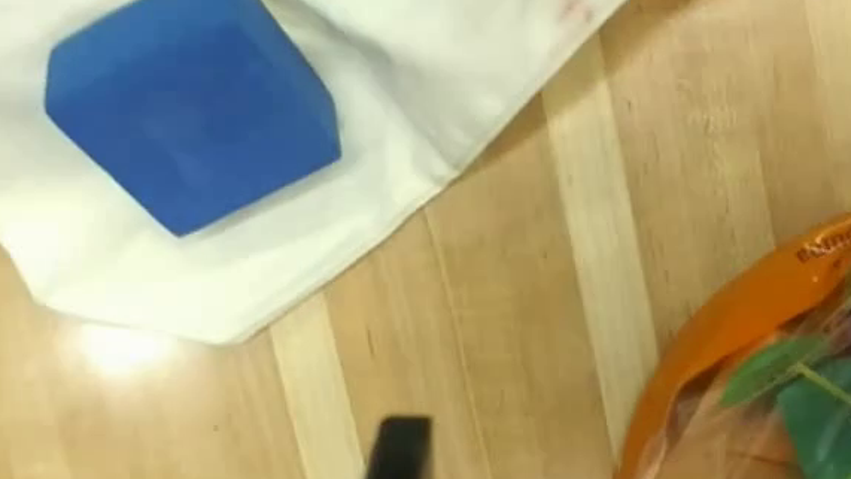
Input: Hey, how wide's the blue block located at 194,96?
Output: 83 mm
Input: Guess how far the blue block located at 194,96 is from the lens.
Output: 382 mm
